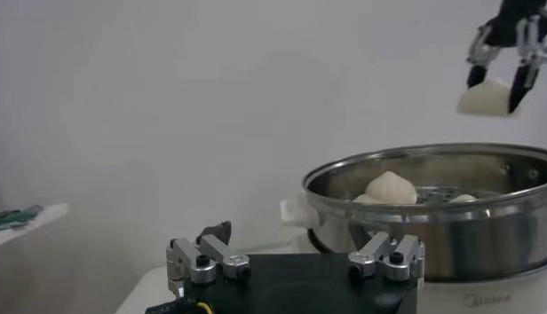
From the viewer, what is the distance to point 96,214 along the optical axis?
0.708m

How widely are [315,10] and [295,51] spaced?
0.096 m

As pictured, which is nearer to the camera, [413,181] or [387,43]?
[413,181]

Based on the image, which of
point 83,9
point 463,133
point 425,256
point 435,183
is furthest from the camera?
point 463,133

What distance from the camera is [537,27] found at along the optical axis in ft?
1.148

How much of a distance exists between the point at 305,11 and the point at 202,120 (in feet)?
1.087

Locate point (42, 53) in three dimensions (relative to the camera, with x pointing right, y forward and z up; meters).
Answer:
(-0.512, 0.643, 0.229)

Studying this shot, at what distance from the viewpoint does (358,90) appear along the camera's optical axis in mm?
663

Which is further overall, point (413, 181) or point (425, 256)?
point (413, 181)

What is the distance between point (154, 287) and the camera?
62.3 centimetres

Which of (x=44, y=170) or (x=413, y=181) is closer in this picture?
(x=413, y=181)

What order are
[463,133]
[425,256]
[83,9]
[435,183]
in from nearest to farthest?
[425,256], [435,183], [83,9], [463,133]

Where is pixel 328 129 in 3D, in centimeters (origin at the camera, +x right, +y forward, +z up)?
(12.7, 67.7, 6.5)

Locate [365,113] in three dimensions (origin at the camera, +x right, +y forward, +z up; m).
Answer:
(0.213, 0.672, 0.099)

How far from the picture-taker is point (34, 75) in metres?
0.652

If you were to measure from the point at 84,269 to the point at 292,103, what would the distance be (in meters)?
0.665

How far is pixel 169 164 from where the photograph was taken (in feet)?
2.257

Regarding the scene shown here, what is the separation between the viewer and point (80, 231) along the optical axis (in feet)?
2.349

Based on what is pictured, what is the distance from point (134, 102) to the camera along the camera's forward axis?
663 millimetres

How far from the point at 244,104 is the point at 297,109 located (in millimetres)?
120

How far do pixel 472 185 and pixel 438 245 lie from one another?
0.257 metres

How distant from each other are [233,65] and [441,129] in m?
0.505

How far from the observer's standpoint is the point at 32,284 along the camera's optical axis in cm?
73.9
